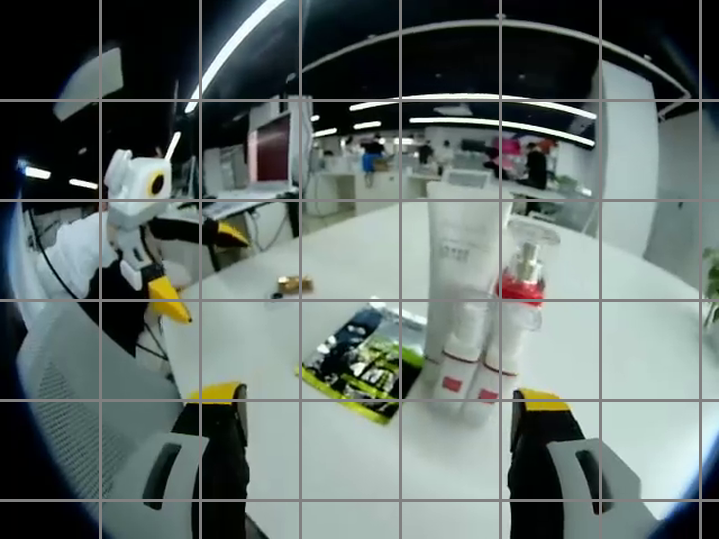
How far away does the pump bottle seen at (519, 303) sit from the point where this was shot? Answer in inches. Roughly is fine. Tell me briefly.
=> That's 5 inches.
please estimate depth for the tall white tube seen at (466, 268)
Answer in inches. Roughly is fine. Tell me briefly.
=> I'd estimate 6 inches.
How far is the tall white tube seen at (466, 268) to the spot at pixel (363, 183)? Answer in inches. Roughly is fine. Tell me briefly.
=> roughly 114 inches
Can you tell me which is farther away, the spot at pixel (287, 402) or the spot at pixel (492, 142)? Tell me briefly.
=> The spot at pixel (492, 142) sits farther back.
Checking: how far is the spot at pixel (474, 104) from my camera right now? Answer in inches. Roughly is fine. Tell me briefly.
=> Its depth is about 126 inches.
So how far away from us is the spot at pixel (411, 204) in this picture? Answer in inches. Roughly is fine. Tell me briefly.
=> Around 39 inches.
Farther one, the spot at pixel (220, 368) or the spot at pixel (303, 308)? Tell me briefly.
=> The spot at pixel (303, 308).
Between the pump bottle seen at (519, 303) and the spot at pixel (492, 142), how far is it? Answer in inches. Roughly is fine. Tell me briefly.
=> About 183 inches.
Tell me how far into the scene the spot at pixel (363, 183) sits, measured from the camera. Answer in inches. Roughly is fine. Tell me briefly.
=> 110 inches from the camera.
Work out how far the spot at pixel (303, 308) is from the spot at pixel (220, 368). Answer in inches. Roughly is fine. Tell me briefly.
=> 6 inches or so.
